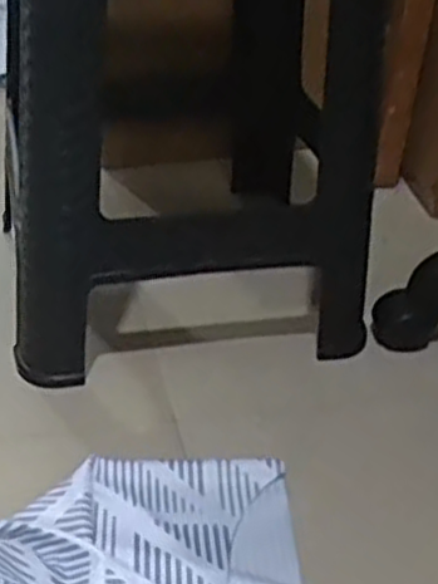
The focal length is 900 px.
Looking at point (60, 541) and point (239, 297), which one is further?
point (239, 297)

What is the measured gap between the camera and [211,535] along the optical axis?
2.405 feet

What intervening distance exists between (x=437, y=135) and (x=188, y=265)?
44.7 cm

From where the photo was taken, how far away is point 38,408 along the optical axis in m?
0.843

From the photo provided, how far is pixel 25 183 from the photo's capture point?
2.603 feet

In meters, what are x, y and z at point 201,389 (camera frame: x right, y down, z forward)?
(-0.018, 0.100, 0.914)

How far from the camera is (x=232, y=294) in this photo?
97.0 centimetres

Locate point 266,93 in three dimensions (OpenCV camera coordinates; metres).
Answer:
(0.052, -0.224, 1.068)

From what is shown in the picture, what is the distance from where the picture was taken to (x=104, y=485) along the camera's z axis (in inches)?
29.97

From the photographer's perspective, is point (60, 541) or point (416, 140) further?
point (416, 140)

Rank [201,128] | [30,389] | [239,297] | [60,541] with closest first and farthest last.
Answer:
[60,541] → [30,389] → [239,297] → [201,128]

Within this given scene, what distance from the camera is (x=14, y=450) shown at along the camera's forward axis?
32.16 inches

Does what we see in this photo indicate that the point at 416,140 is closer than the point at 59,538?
No

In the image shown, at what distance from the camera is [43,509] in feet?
2.369

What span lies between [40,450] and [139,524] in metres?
0.140

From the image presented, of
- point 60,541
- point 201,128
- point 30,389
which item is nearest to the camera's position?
point 60,541

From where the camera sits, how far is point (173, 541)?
72.1 cm

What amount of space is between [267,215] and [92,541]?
373mm

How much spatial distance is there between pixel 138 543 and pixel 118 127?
0.639m

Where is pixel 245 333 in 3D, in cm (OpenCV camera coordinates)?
(2.7, 4.5, 96.0)

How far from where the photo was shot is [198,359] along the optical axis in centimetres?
93.8

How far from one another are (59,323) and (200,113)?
15.41 inches

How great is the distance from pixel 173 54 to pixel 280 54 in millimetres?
132
